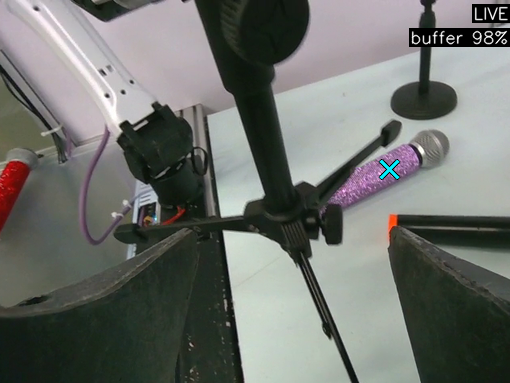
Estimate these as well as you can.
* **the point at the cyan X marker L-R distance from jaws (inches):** right: 4.9
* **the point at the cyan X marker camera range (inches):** 17.8
